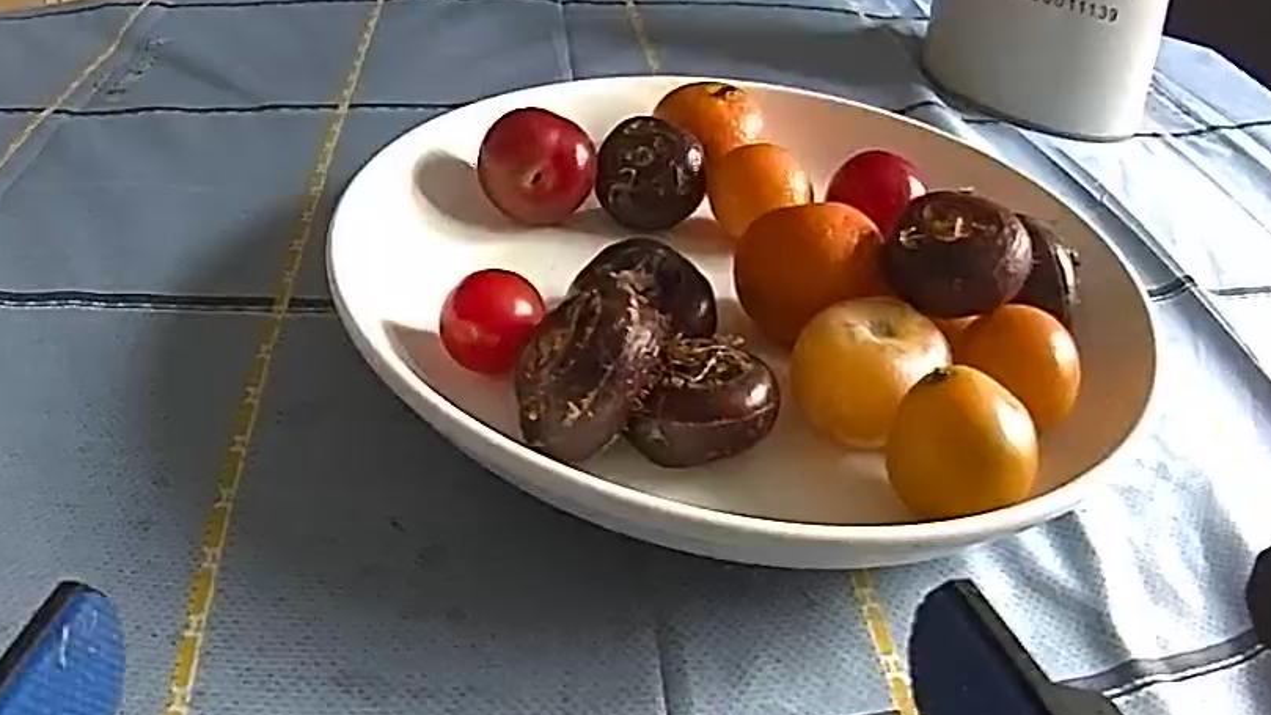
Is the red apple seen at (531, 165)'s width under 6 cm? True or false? true
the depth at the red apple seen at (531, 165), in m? about 0.321 m
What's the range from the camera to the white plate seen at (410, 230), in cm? about 31.0 cm
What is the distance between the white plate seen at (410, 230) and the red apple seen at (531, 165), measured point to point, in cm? about 4.7 cm
